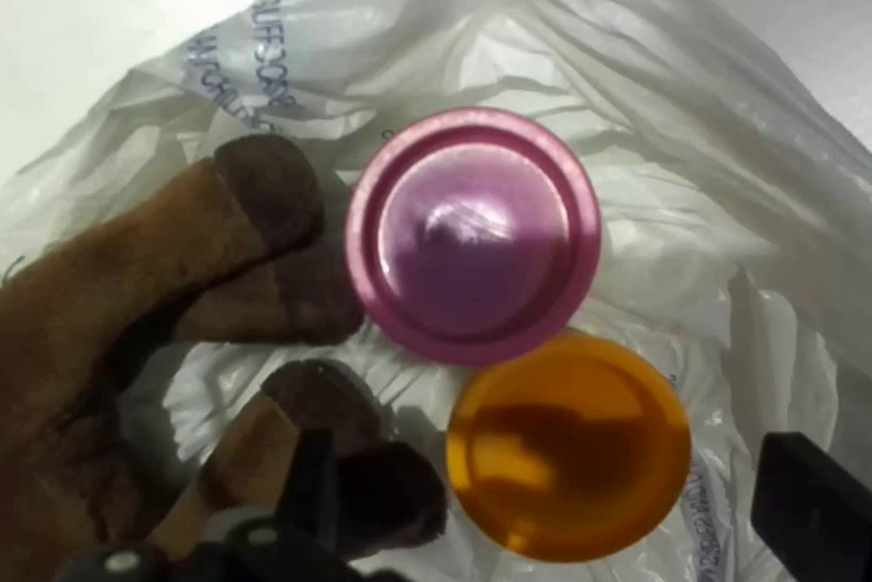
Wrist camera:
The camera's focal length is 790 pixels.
Jaw opening for the purple tub @ (472,238)? It's about 0.051 metres across.
How much distance separates the camera from the purple tub @ (472,238)? 0.161 metres from the camera.
How far from the camera would you say the orange tub @ (569,447) is? That's 0.175 metres.
